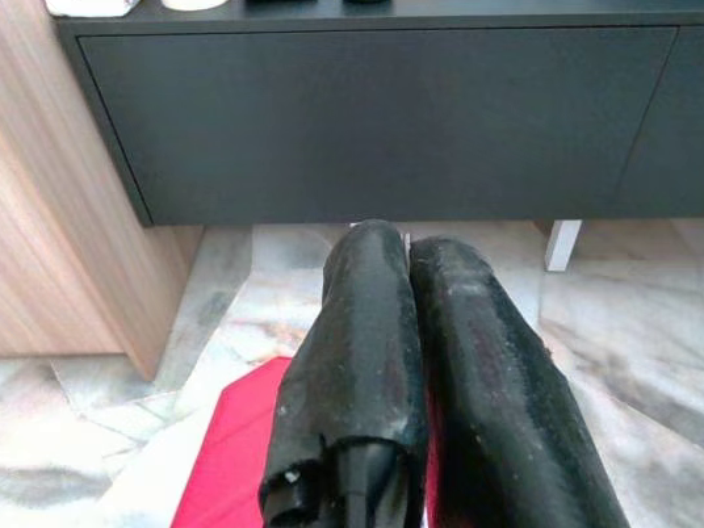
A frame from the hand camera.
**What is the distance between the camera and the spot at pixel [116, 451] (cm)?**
Around 88.3 cm.

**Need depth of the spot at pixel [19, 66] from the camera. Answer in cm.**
Around 62.3 cm.

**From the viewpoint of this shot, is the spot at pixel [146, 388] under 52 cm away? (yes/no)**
No.

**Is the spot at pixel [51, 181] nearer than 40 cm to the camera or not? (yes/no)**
No.

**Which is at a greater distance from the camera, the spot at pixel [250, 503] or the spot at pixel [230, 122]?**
The spot at pixel [230, 122].

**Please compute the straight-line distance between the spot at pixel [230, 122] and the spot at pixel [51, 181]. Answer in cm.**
Around 24.1 cm.

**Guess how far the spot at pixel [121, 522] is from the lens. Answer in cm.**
Around 80.8 cm.

